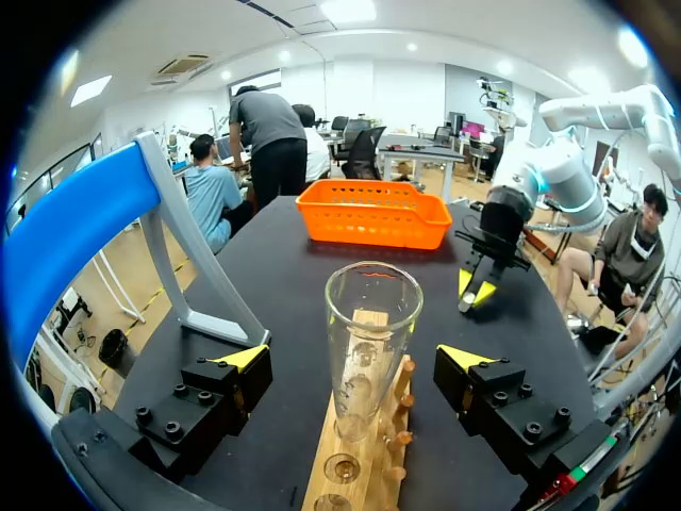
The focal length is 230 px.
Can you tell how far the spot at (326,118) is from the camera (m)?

4.312 m

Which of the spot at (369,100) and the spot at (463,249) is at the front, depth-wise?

the spot at (463,249)

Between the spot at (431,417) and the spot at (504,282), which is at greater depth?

the spot at (504,282)

